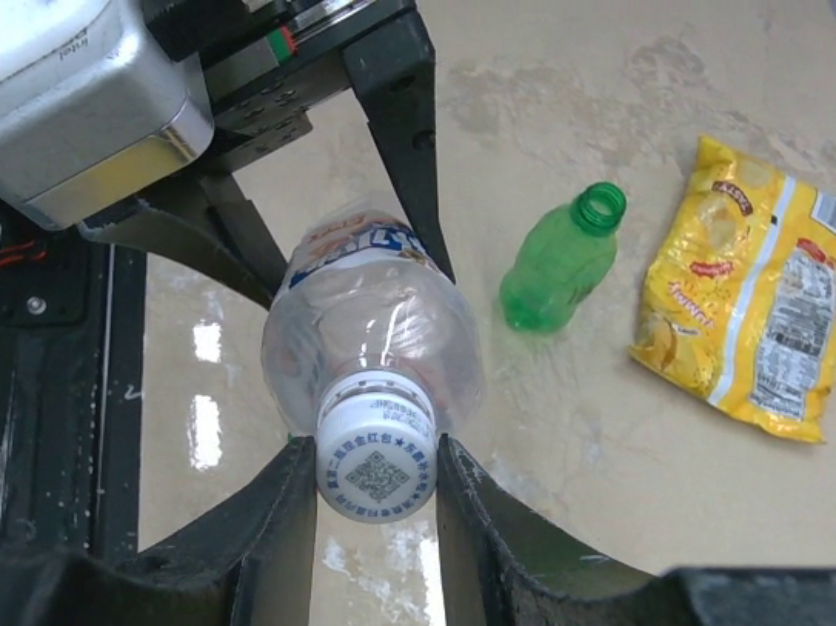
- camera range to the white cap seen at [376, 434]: 14 centimetres
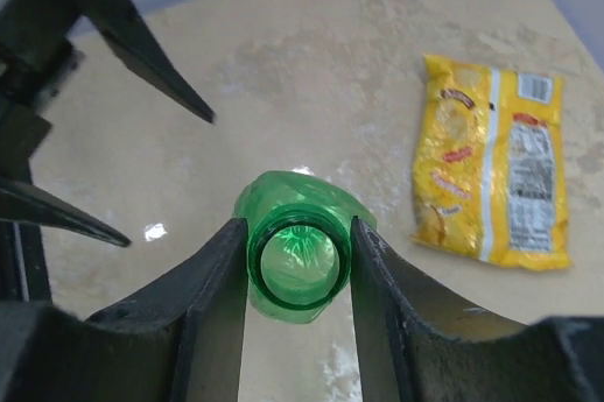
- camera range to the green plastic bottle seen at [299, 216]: 14 centimetres
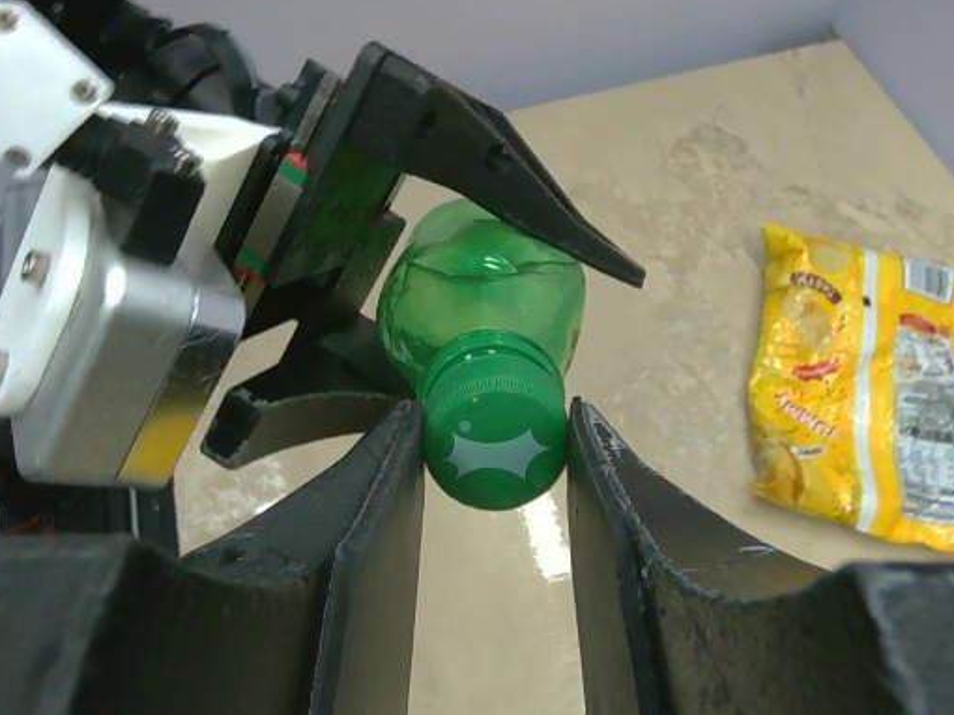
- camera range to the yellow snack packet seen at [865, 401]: 53 centimetres
